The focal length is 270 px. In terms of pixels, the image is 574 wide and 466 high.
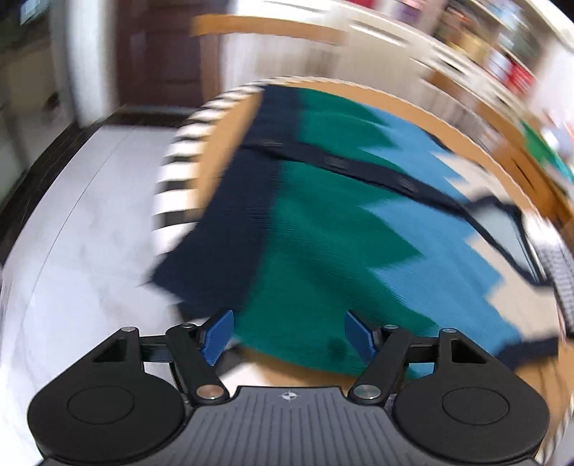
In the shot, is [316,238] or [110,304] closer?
[316,238]

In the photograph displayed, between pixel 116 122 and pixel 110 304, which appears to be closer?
pixel 110 304

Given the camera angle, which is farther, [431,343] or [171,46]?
[171,46]

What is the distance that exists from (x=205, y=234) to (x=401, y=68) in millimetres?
1353

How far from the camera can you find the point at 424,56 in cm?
95.2

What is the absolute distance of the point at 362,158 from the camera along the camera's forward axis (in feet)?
1.055

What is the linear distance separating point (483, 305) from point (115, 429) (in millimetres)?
323

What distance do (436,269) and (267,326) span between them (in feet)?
0.603

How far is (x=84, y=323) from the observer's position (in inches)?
28.88

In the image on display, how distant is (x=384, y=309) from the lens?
0.202 metres

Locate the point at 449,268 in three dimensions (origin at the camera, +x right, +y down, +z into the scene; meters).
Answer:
(0.171, 0.021, 0.254)

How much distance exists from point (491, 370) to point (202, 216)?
8.54 inches

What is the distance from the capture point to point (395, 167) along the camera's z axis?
1.085 ft

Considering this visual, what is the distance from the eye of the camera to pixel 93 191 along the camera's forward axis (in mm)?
1087

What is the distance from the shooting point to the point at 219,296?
177 millimetres

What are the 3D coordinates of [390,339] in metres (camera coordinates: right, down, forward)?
(0.036, 0.032, 0.088)

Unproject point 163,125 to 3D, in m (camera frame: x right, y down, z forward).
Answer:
(-0.838, -0.820, 1.514)

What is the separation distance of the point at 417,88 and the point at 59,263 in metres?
1.880

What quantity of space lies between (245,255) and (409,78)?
4.514 ft

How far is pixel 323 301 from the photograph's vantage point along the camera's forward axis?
19.5cm

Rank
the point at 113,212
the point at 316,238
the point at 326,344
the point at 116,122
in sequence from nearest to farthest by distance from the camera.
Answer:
the point at 326,344
the point at 316,238
the point at 113,212
the point at 116,122

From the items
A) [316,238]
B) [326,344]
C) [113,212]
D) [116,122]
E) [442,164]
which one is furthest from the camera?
[116,122]

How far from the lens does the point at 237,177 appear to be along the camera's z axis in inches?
9.67
